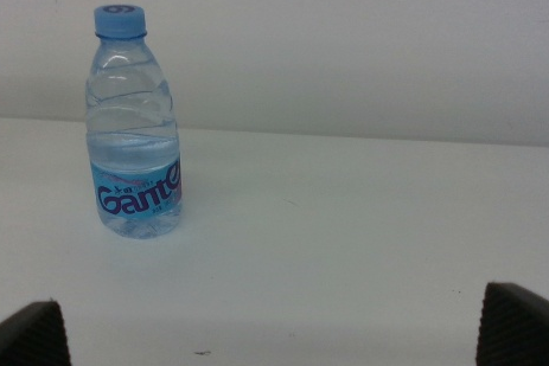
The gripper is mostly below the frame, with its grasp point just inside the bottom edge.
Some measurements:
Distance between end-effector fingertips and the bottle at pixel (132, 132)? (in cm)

27.5 cm in a straight line.

